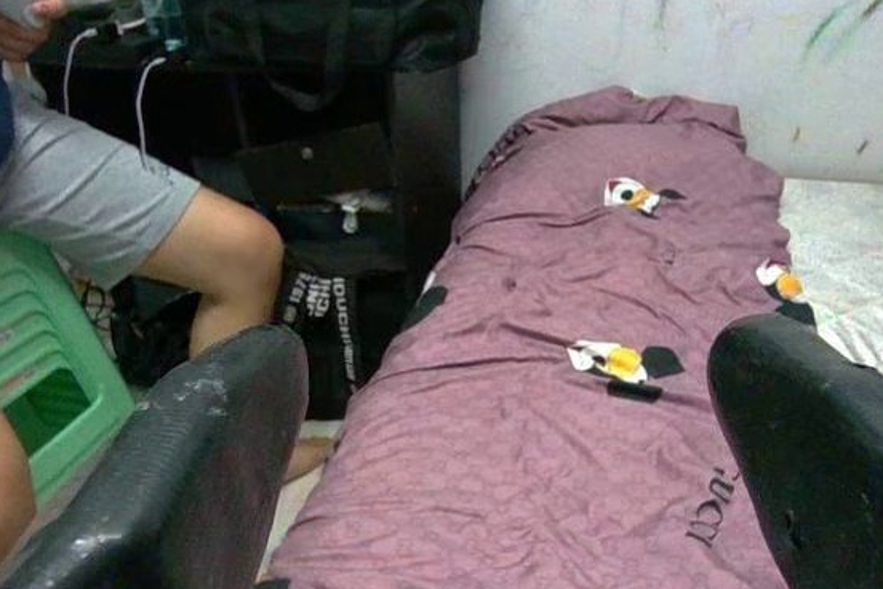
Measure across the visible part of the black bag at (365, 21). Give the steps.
True size ≈ 46.6 cm
Edges: (186, 21), (479, 21)
Apparent size = 479 - 186 = 293 px
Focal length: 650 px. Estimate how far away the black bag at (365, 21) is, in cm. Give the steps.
Depth = focal length · true size / apparent size = 650 · 46.6 / 293 = 103.4 cm
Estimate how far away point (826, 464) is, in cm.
7.1
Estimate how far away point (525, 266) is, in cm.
89.8
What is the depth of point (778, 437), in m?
0.082
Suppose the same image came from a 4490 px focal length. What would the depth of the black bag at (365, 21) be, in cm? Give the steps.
Depth = focal length · true size / apparent size = 4490 · 46.6 / 293 = 714.1 cm
